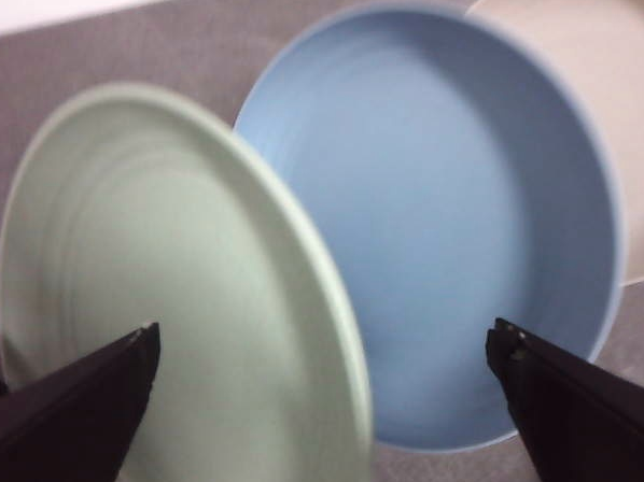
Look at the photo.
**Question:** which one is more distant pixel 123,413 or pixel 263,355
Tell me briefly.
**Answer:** The farther one is pixel 263,355.

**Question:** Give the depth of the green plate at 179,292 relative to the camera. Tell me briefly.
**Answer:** 19.0 cm, roughly.

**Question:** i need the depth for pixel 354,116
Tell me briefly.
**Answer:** Estimated at 24.5 cm.

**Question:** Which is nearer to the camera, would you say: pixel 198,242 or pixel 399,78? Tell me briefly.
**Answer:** Pixel 198,242 is closer.

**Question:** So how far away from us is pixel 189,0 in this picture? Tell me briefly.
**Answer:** Estimated at 48.3 cm.

